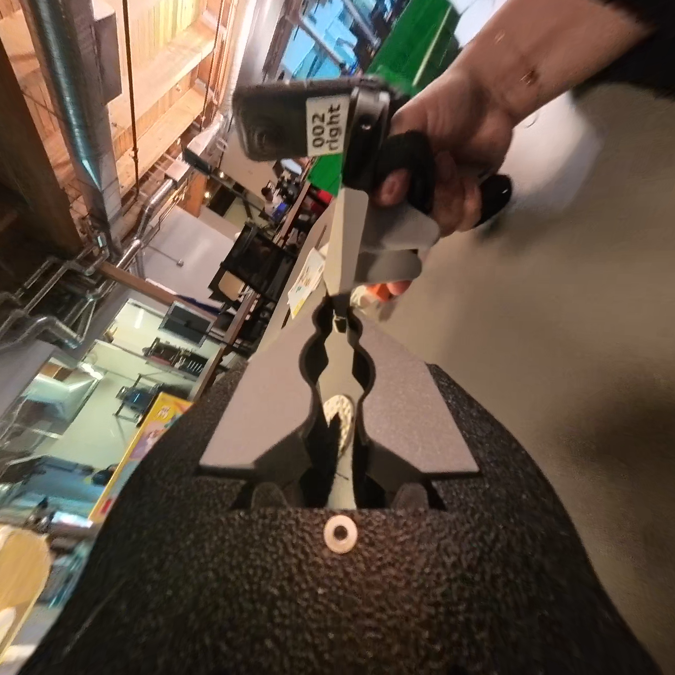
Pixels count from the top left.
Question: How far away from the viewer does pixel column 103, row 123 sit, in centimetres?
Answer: Close to 279.0cm.

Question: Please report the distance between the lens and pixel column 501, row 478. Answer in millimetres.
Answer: About 62mm.

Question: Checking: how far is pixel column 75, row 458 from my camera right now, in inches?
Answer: 192.2in or so.

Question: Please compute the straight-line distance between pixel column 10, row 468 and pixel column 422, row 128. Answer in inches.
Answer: Around 279.3in.

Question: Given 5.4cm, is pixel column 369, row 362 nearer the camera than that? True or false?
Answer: False.

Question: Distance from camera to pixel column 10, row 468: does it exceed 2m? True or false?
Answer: True.

